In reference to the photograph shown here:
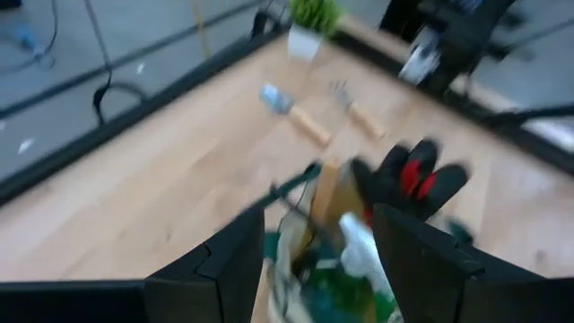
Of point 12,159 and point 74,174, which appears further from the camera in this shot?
point 12,159

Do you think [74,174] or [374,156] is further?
[374,156]

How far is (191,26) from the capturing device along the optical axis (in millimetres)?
2122

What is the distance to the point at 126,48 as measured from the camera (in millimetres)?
1816

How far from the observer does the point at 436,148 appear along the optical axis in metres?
0.27

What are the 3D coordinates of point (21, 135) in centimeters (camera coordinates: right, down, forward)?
(-121.8, -13.3, 130.6)

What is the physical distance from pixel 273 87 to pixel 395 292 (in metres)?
0.52

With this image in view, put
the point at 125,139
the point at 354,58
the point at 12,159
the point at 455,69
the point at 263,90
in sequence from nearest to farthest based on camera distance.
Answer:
1. the point at 125,139
2. the point at 263,90
3. the point at 455,69
4. the point at 354,58
5. the point at 12,159

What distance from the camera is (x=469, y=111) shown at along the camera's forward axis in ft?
2.09

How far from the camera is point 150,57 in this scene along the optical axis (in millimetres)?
1813

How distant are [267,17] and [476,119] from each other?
0.53m

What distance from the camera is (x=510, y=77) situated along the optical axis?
8.416 feet

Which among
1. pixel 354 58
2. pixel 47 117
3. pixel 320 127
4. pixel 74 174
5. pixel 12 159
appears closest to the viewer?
pixel 74 174

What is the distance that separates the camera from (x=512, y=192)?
0.54 m

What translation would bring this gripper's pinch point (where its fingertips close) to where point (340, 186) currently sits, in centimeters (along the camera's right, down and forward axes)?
(3.8, 0.2, 16.4)

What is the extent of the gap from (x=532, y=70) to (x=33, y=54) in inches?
154.56

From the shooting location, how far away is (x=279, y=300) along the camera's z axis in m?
0.24

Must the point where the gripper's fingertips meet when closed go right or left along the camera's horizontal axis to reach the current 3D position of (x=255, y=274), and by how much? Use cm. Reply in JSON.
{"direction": "left", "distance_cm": 2.1}

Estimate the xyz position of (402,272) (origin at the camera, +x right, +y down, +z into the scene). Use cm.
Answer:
(3.3, 3.1, 8.4)

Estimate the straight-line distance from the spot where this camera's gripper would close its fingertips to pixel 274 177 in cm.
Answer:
33.5

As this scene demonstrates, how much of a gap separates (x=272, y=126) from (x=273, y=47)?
246mm

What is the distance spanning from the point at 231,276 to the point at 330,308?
193 millimetres

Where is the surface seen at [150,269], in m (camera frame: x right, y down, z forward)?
(-0.158, 0.120, 0.328)

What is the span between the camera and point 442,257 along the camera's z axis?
0.214 feet

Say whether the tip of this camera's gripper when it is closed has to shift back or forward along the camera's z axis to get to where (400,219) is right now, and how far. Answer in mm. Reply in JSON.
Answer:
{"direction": "back", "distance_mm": 20}

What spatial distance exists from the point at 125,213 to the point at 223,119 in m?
0.21

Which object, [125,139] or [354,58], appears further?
[354,58]
